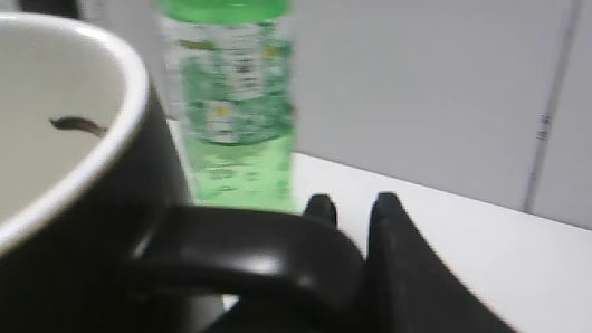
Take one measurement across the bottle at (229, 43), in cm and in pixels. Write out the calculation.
True span ≈ 5.2 cm
Edge pixels: (165, 47), (290, 40)
Apparent span = √((290 − 165)² + (47 − 40)²) = 125 px
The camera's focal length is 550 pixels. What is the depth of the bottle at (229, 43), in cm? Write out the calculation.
Distance = focal length × true span / apparent span = 550 × 5.2 / 125 = 22.9 cm
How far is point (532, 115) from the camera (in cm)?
34.0
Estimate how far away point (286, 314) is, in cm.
7.5
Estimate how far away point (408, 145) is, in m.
0.381
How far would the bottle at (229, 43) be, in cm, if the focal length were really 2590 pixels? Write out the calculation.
Distance = focal length × true span / apparent span = 2590 × 5.2 / 125 = 107.7 cm
